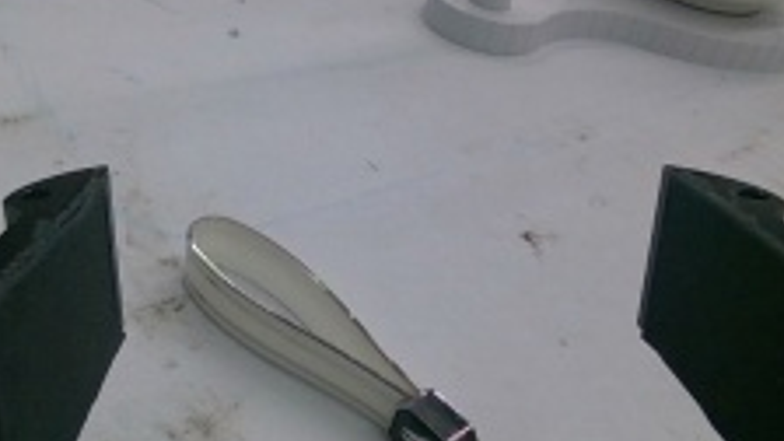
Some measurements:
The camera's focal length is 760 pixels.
Do you know how wide the strap located at (257, 288) is? [m] Answer: 0.02 m
Along its longest axis, how long is the strap located at (257, 288)? [m] Answer: 0.07 m
